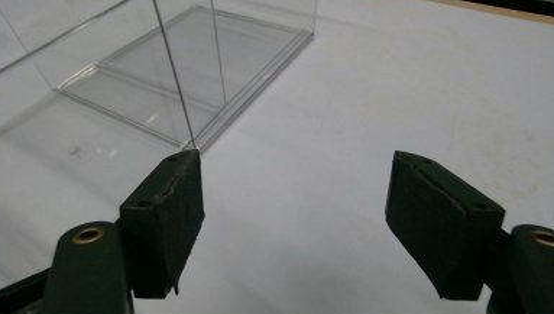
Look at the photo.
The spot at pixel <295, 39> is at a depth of 302 mm.
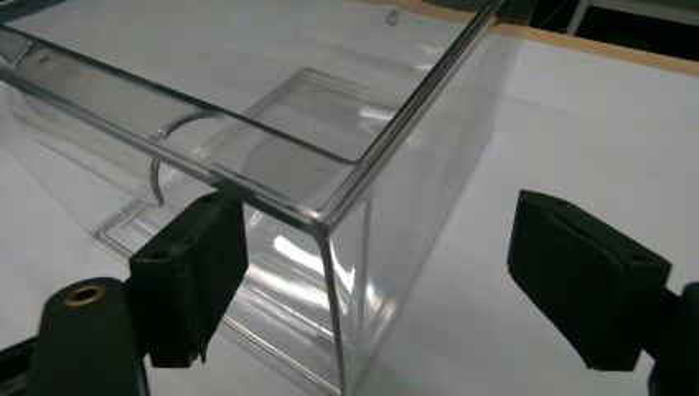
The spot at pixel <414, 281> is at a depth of 165 mm.
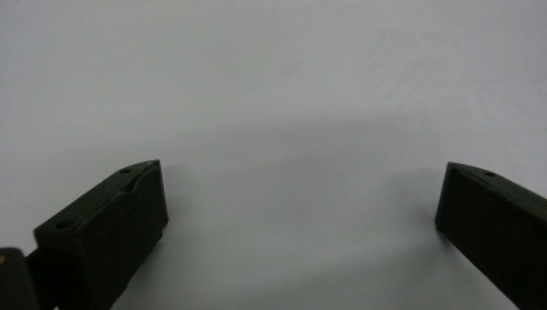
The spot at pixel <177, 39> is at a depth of 154 mm.
